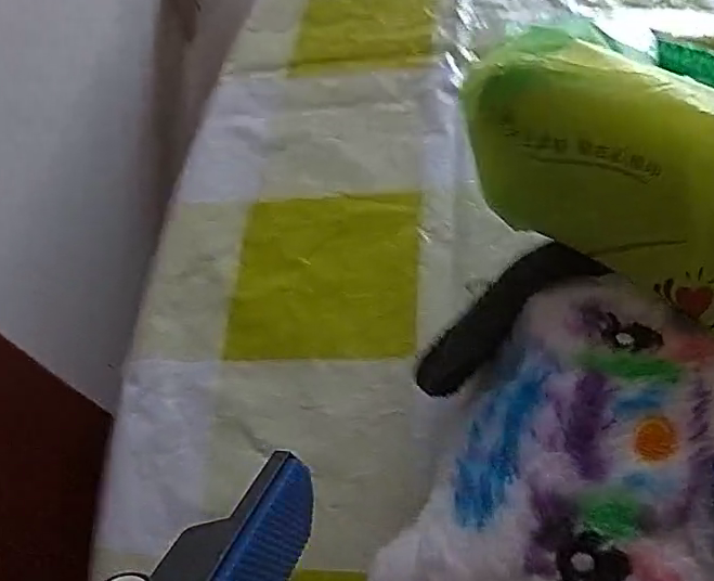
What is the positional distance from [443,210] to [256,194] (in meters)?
0.062

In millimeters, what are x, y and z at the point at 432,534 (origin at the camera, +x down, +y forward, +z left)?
(43, 111, -12)

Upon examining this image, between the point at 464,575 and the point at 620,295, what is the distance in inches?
2.41

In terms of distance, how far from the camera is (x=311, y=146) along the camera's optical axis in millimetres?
218

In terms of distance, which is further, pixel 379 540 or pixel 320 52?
pixel 320 52

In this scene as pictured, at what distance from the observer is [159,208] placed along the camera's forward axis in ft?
1.839

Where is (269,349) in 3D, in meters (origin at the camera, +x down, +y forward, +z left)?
(0.016, 0.183, 0.025)

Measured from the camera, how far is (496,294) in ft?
0.444

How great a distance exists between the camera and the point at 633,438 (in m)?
0.106

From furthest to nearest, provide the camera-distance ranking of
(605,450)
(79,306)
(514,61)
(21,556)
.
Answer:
1. (79,306)
2. (21,556)
3. (514,61)
4. (605,450)

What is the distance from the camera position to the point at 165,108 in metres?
0.557

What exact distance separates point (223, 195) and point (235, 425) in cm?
7.9

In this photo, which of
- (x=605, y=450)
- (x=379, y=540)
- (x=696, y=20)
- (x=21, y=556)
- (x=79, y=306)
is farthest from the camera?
(x=79, y=306)

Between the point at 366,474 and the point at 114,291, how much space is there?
1.296 feet

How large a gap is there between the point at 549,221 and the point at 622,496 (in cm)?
5.9

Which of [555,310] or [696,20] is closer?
[555,310]

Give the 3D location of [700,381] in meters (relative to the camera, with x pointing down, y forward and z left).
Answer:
(0.017, 0.109, -0.062)

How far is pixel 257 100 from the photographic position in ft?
0.775

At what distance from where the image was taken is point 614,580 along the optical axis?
0.310 ft

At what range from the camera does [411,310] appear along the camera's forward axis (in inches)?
7.07

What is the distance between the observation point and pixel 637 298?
0.397 ft

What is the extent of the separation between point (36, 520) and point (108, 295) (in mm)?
319

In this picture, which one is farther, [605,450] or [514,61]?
[514,61]
